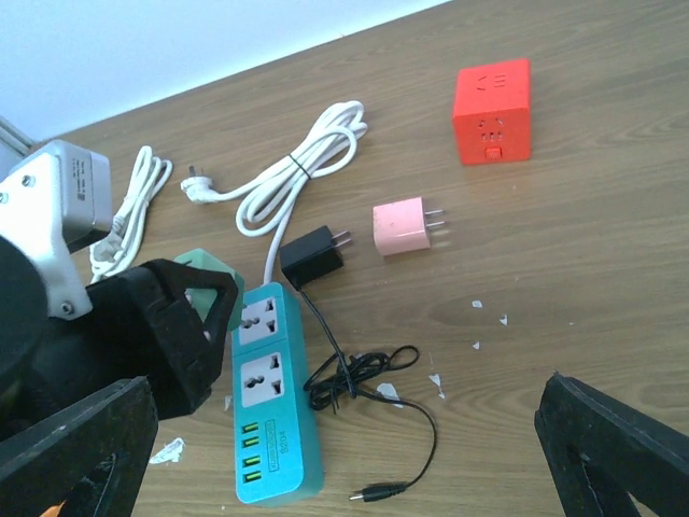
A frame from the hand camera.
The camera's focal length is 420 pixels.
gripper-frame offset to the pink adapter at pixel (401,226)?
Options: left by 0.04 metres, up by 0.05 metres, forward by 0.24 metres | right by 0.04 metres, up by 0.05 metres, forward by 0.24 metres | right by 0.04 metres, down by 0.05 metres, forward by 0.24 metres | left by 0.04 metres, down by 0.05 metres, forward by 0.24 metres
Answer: right by 0.04 metres, down by 0.05 metres, forward by 0.24 metres
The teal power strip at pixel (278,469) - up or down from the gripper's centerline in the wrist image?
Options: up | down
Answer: down
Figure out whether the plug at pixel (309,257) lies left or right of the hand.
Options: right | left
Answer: left
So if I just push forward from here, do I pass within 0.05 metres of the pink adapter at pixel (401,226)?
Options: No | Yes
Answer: No
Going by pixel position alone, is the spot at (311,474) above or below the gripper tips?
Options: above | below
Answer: below
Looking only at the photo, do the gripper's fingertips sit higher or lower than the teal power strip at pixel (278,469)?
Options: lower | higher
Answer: higher
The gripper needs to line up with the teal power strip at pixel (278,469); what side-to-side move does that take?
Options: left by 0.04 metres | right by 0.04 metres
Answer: left by 0.04 metres
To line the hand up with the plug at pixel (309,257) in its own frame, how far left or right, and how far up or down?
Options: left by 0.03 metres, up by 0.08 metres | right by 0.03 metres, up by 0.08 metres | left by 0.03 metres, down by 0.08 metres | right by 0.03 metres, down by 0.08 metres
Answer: left by 0.03 metres, down by 0.08 metres
